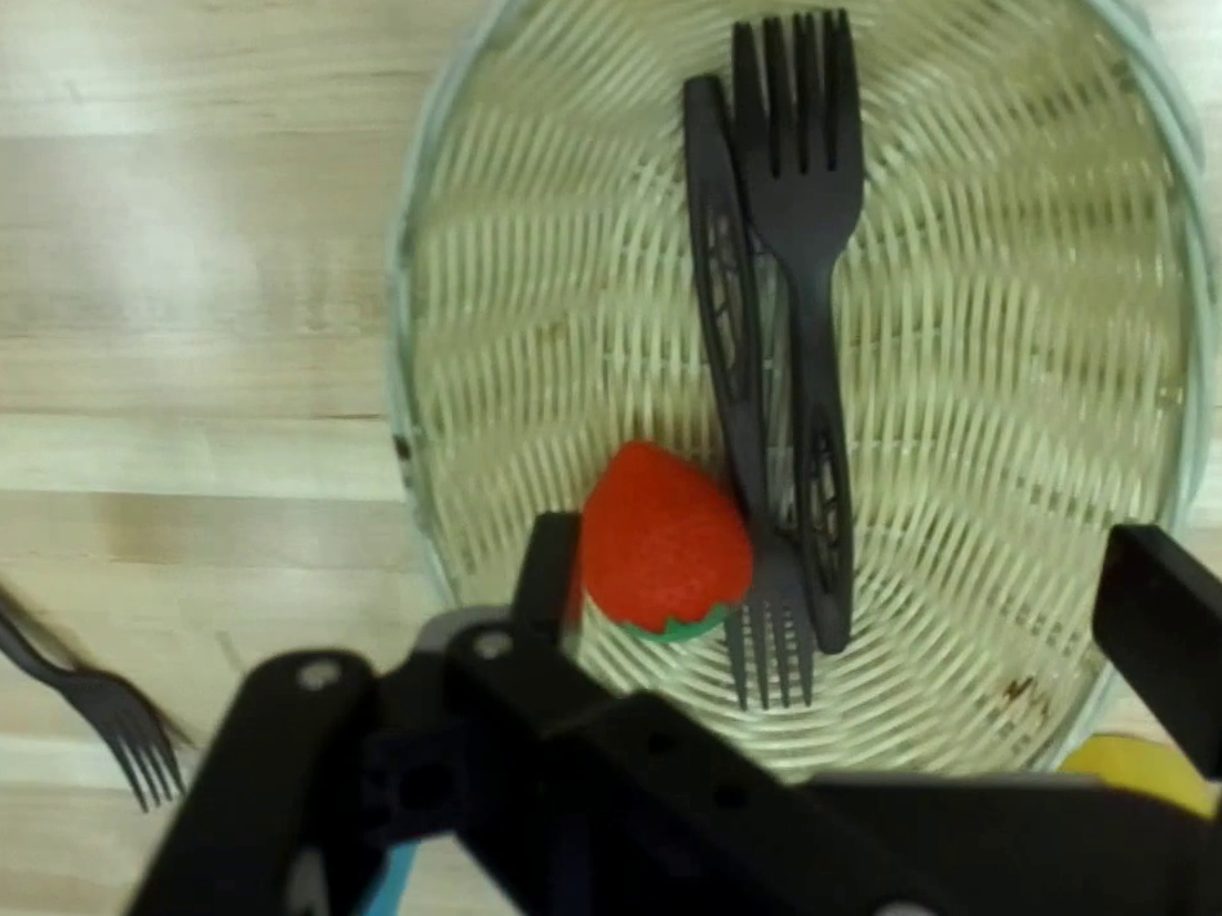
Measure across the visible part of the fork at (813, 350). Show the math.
Real size ≈ 15.2 cm
Edge pixels: (791, 54), (837, 652)
Size in pixels = √((837 − 791)² + (652 − 54)²) = 600 px
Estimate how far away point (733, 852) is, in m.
0.076
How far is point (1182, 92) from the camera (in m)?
0.201
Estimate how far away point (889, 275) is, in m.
0.229
